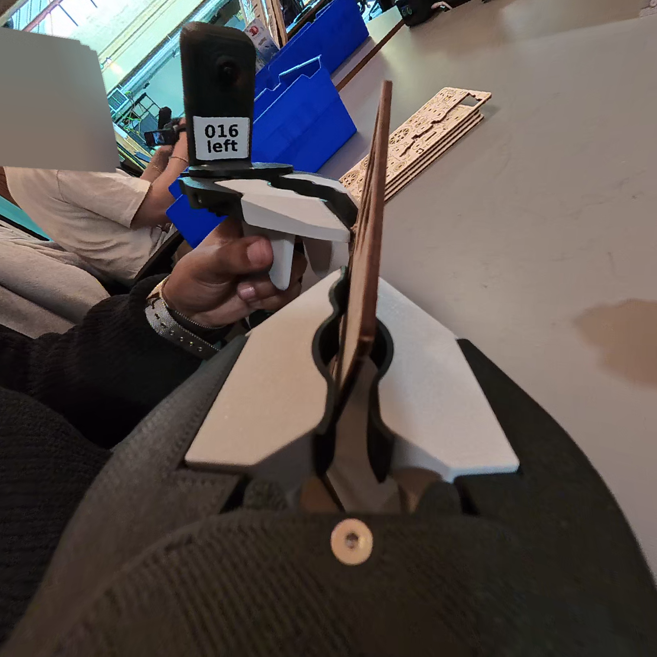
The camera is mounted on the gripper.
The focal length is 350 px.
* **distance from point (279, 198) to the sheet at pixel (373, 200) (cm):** 10.4
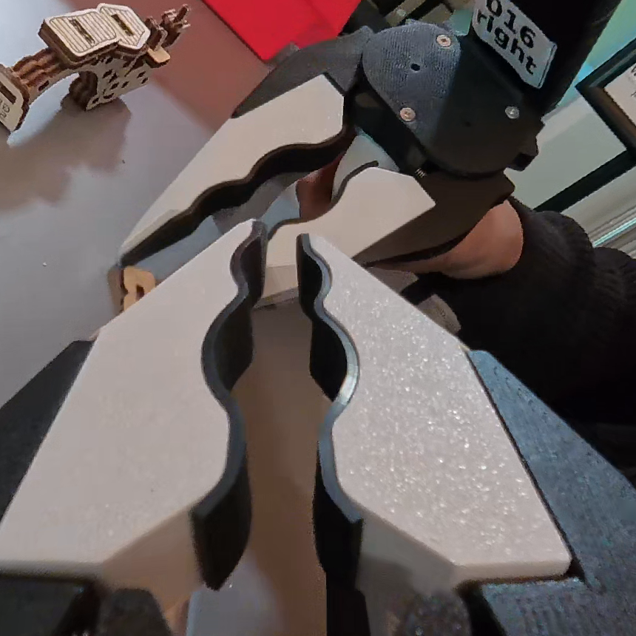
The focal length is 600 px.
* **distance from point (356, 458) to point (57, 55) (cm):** 16.5
